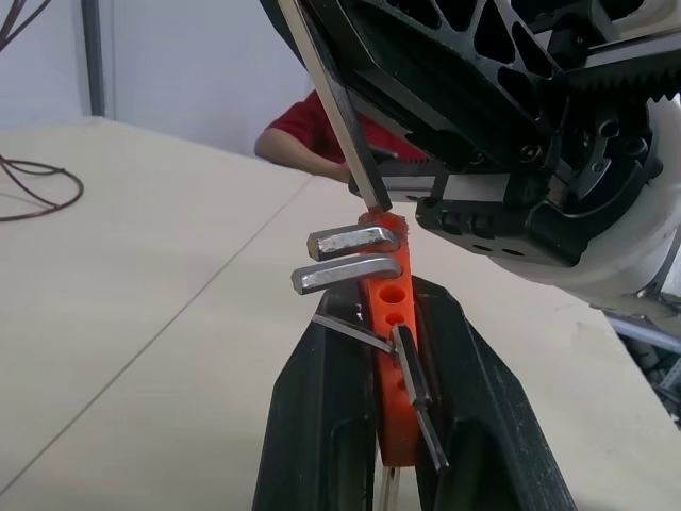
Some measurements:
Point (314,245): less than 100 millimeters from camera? yep
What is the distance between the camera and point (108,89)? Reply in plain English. Its depth is about 902 millimeters.
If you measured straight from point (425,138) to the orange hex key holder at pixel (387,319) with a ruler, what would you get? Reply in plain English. I'd say 50 millimeters.
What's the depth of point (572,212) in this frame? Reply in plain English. It's 99 millimeters away.
